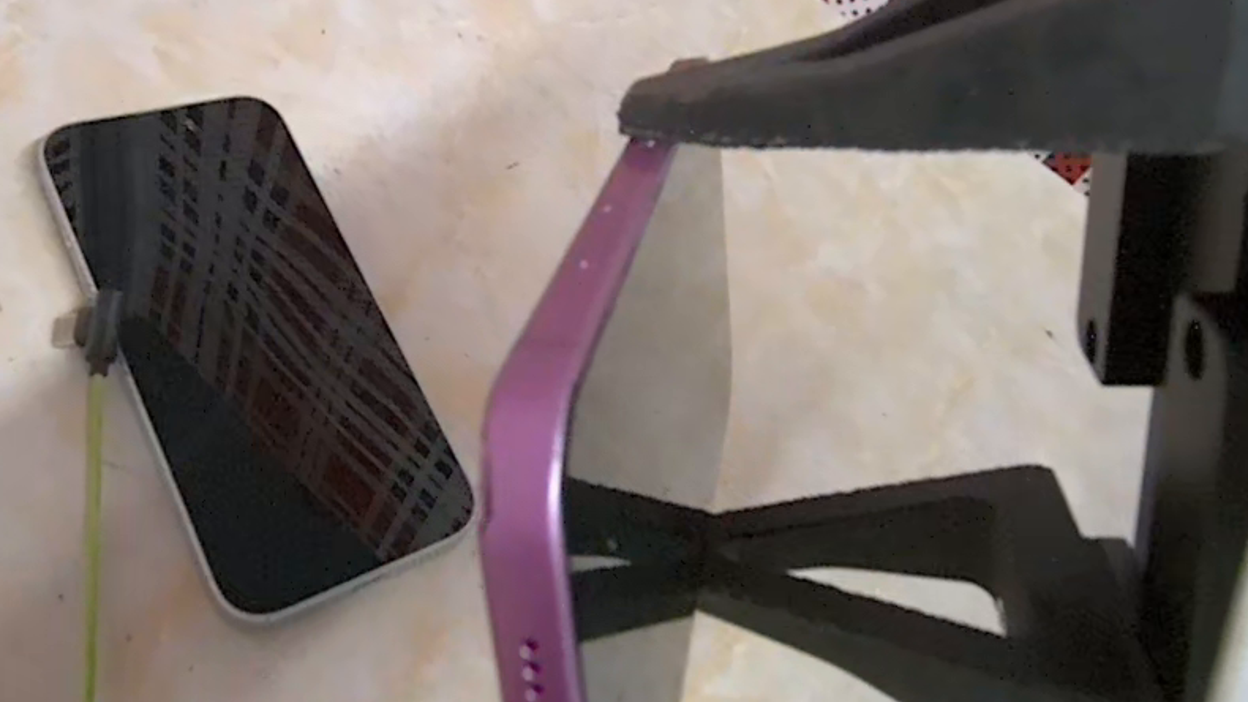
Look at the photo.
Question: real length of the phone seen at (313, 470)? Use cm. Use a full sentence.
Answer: Measured end to end, the phone seen at (313, 470) is approximately 14.5 centimeters.

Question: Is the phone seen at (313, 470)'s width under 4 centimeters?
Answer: nope

